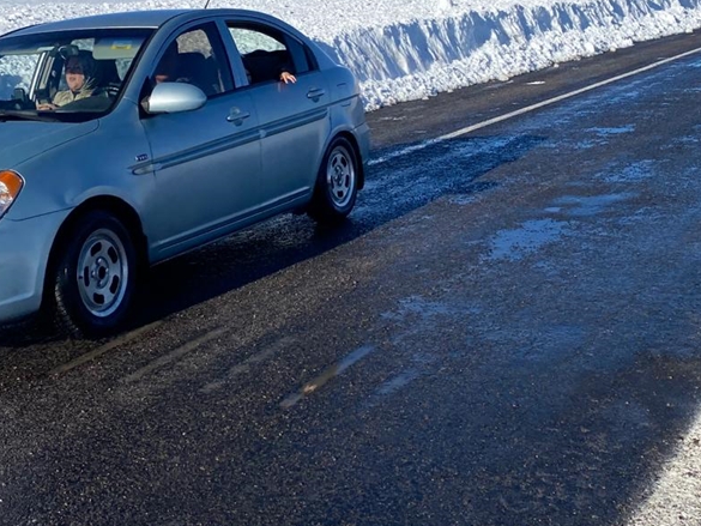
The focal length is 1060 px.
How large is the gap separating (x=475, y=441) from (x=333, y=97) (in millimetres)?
3980

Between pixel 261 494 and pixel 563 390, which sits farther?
pixel 563 390

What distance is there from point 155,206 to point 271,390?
1.55m

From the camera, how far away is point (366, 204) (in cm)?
808

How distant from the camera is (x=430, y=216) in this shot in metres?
7.57

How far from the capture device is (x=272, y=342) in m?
5.07

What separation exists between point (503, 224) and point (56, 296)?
130 inches

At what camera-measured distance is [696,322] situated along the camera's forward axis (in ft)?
16.7

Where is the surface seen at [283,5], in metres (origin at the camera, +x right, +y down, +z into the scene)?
(-1.78, -6.81, 27.76)

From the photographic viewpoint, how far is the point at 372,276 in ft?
20.1

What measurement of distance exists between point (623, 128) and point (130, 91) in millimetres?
6705

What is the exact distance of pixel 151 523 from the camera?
3462 mm

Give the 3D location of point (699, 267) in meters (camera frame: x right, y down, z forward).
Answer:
(1.94, 0.02, 5.97)

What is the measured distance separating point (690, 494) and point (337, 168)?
174 inches

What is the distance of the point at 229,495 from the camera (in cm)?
362

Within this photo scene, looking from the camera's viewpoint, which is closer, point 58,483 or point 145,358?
point 58,483

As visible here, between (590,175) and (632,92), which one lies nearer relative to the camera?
(590,175)

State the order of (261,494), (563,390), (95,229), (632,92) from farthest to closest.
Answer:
(632,92)
(95,229)
(563,390)
(261,494)

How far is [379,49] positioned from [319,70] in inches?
424

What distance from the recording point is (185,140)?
5.85 m

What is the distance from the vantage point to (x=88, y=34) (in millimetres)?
6215

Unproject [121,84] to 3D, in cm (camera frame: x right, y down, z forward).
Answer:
(-125, -98, 576)

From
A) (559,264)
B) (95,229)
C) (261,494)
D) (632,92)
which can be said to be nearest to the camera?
(261,494)
